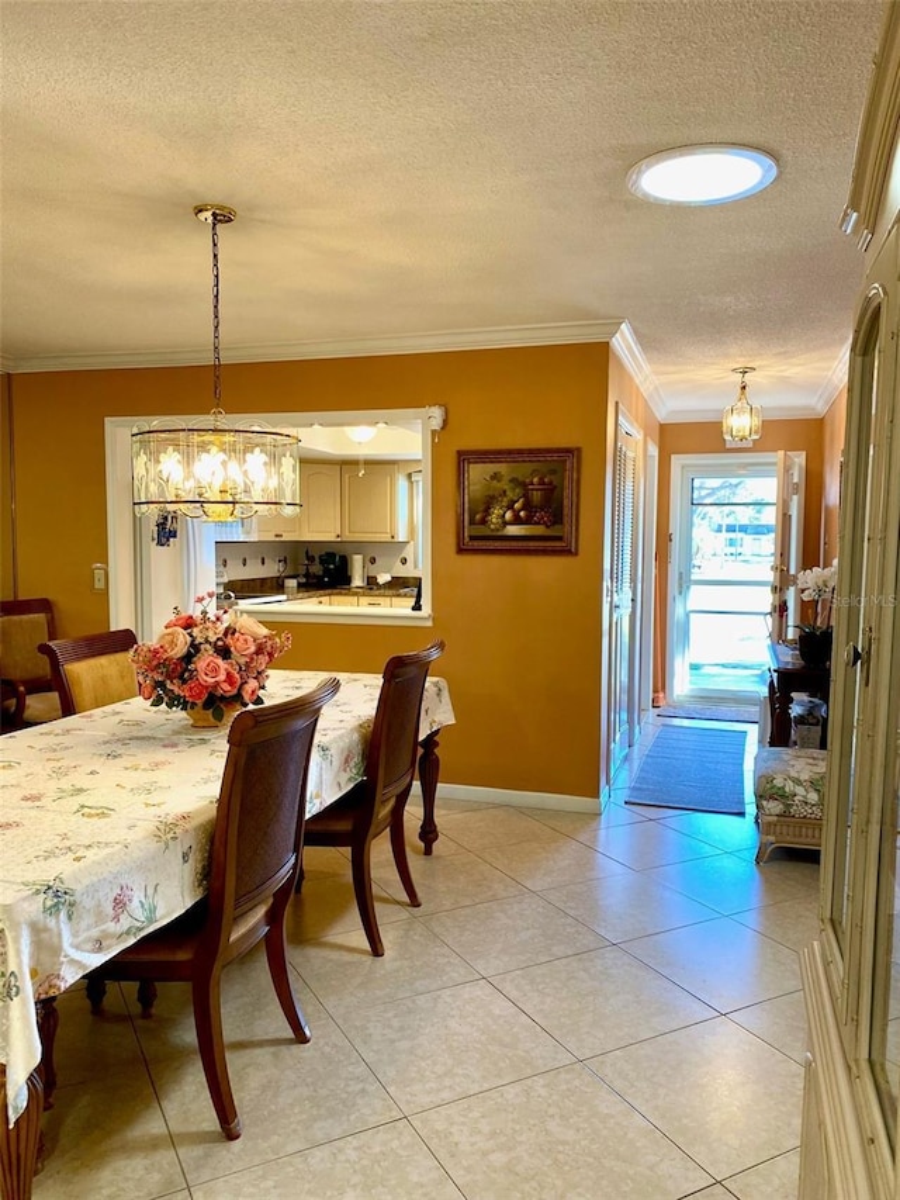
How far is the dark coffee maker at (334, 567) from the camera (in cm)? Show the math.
Edge pixels: (332, 551), (332, 589)
True size ~ 35.5 cm
Size in the image = 589 - 551 = 38 px
Focal length ~ 850 px
Depth = focal length * true size / size in the image = 850 * 35.5 / 38 = 794.1 cm
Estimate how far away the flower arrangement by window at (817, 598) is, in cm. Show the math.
Edge pixels: (817, 567), (817, 629)
True size ~ 30.6 cm
Size in the image = 629 - 567 = 62 px
Depth = focal length * true size / size in the image = 850 * 30.6 / 62 = 419.5 cm
